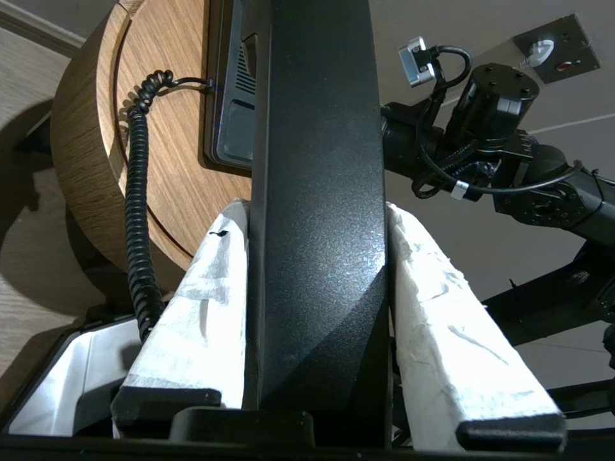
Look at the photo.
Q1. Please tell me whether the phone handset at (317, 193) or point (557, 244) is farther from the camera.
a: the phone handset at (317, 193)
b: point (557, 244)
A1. b

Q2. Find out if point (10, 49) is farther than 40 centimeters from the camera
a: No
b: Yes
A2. b

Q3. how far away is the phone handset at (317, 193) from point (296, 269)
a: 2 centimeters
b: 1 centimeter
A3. a

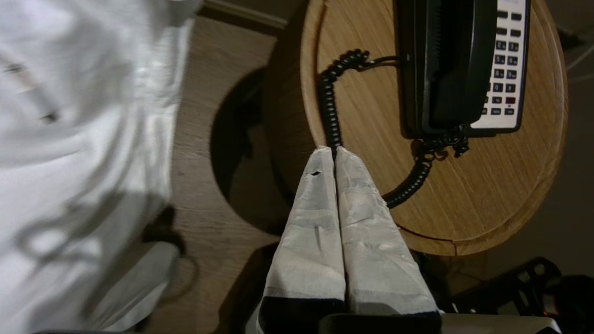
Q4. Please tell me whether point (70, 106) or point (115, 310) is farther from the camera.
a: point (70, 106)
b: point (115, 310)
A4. b

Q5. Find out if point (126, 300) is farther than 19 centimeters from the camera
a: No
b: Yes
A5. b

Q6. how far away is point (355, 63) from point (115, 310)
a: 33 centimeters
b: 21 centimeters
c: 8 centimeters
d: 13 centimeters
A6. a

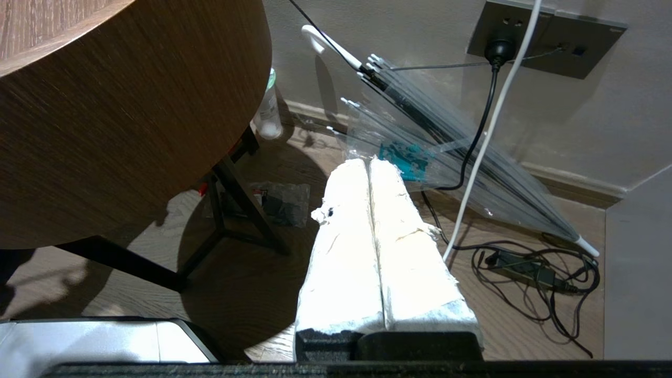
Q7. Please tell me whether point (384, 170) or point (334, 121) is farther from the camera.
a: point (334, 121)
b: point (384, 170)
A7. a

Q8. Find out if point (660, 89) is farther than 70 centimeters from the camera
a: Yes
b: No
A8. b

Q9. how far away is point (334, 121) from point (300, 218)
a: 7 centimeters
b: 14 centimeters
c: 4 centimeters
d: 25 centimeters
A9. d

